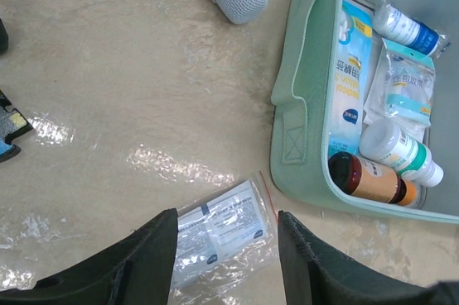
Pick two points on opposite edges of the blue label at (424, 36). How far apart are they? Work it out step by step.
Physical size ≈ 2.8 cm
Opposite edges: (418, 50), (429, 28)
Size in pixels = √((429 − 418)² + (50 − 28)²) = 25 px
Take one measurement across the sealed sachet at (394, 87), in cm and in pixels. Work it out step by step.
Physical size ≈ 7.2 cm
Opposite edges: (372, 81), (432, 98)
Size in pixels = √((432 − 372)² + (98 − 81)²) = 62 px
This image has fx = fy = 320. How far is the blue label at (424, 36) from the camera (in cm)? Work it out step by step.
Depth = focal length × physical size / size in pixels = 320 × 2.8 / 25 = 35.8 cm
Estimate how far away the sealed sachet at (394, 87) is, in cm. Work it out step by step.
Depth = focal length × physical size / size in pixels = 320 × 7.2 / 62 = 37.2 cm
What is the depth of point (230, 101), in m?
0.306
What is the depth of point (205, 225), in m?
0.277
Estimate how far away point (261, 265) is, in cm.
30.6
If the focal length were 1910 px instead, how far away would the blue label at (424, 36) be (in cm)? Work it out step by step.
Depth = focal length × physical size / size in pixels = 1910 × 2.8 / 25 = 213.9 cm
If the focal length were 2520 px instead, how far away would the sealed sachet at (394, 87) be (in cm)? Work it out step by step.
Depth = focal length × physical size / size in pixels = 2520 × 7.2 / 62 = 292.6 cm
